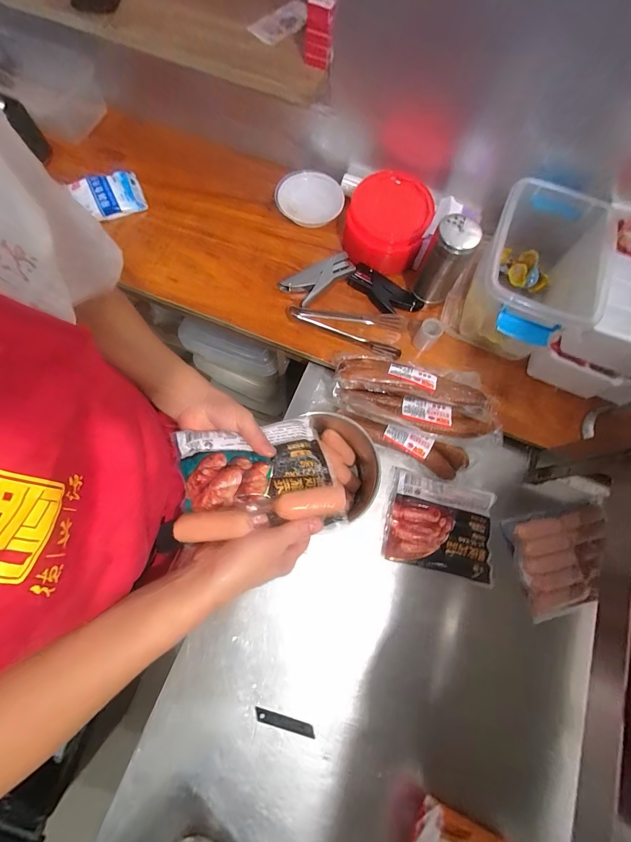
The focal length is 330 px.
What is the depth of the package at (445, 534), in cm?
56.5
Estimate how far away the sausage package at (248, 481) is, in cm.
39.1
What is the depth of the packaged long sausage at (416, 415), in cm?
58.0
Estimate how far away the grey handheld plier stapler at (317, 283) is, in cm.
66.0
